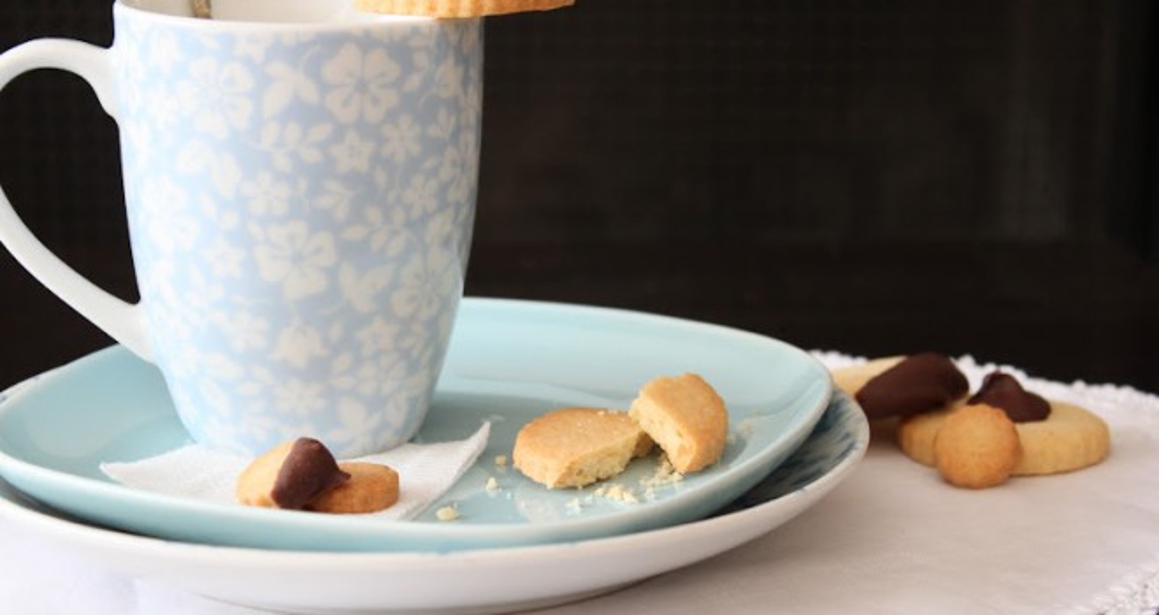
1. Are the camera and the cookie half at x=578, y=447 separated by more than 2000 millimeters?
no
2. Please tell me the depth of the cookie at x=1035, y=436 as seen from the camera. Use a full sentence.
The camera sees the cookie at x=1035, y=436 at a depth of 737 millimeters.
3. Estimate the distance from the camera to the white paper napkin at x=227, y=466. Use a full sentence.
In camera coordinates, the white paper napkin at x=227, y=466 has a depth of 687 millimeters.
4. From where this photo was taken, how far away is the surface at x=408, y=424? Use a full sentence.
The picture puts the surface at x=408, y=424 at a depth of 711 millimeters.
